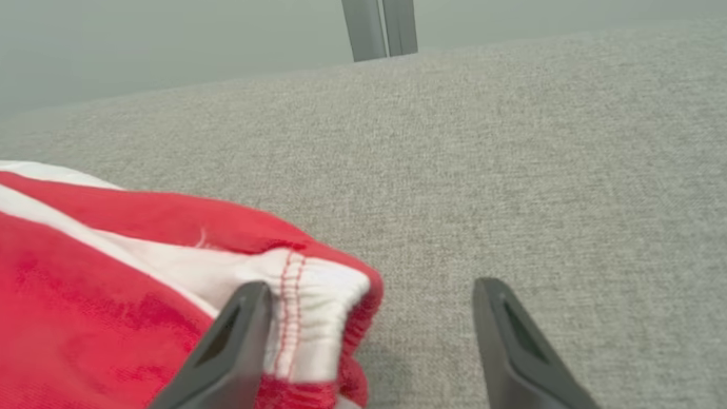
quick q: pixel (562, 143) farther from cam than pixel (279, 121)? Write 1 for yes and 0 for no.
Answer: 0
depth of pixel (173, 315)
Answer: 12.3 cm
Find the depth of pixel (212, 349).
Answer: 8.5 cm
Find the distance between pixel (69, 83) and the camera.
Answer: 65.5 cm
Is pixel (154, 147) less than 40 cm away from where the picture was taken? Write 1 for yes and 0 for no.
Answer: 1
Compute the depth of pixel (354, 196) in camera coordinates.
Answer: 17.9 cm
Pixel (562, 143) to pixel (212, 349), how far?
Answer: 14.7 cm
